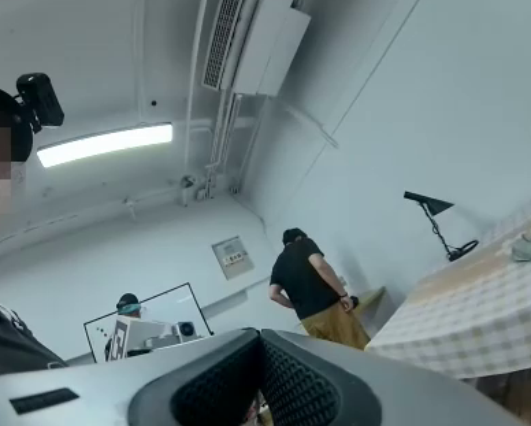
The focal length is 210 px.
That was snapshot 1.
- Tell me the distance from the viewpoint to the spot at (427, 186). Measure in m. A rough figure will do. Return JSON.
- {"result_m": 1.3}
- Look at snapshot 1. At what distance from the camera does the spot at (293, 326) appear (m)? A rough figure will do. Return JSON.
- {"result_m": 2.7}
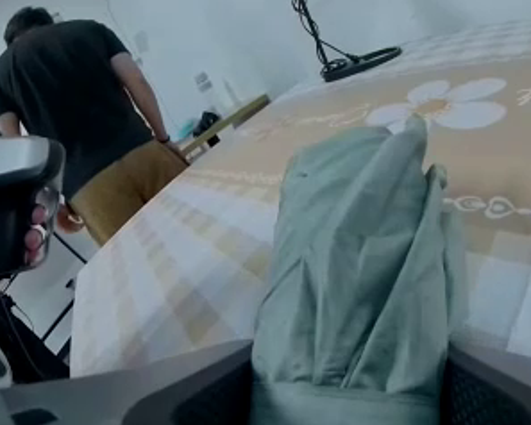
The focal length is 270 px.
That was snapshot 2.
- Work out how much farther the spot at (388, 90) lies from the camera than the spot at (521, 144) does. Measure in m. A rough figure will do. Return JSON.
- {"result_m": 0.2}
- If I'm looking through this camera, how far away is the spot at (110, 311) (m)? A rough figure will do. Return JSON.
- {"result_m": 0.3}
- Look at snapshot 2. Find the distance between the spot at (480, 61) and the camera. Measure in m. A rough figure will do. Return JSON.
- {"result_m": 0.3}
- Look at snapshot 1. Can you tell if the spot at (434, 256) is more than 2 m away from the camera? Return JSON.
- {"result": false}
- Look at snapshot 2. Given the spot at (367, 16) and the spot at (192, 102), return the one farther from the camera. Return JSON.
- {"result": "spot at (192, 102)"}
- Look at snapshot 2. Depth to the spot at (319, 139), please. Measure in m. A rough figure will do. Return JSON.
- {"result_m": 0.4}
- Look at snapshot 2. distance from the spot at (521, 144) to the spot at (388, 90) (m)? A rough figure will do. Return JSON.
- {"result_m": 0.3}
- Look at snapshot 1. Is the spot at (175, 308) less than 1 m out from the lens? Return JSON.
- {"result": false}
